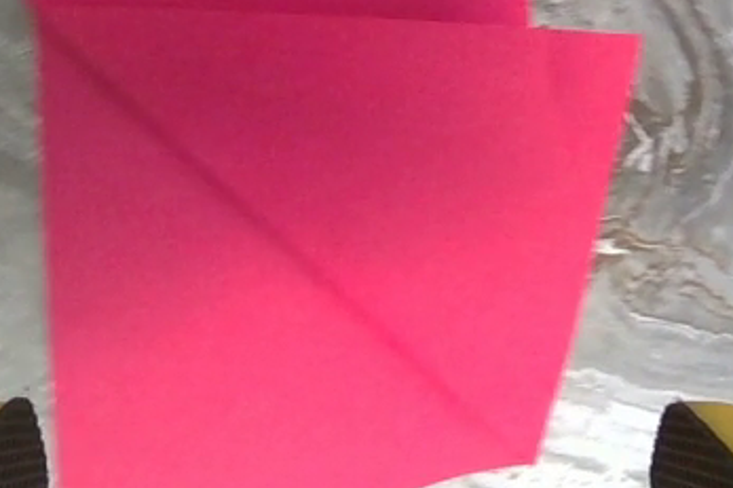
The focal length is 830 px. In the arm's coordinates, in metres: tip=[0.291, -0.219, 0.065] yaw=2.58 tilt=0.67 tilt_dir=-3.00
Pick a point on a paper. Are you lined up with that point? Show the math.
Paper: pixel (282, 157)
Spot straight below the gripper: (187, 340)
Error right in the picture ≈ 0.015 m
Error up in the picture ≈ 0.030 m
Picture right, in the arm's axes = (cos(yaw), sin(yaw)) = (cos(2.58), sin(2.58)) = (-0.846, 0.533)
Picture up, in the arm's axes = (-sin(yaw), cos(yaw)) = (-0.533, -0.846)
Move = error right × picture right + error up × picture up = 0.015 × (-0.846, 0.533) + 0.030 × (-0.533, -0.846) = (-0.029, -0.017) m
New position = tip + move = (0.291, -0.219) + (-0.029, -0.017) = (0.262, -0.236) m
Length of the move = √((-0.029)² + (-0.017)²) = 0.034 m
Lined up (within 0.02 m)? 0.034 ≥ 0.02, so no
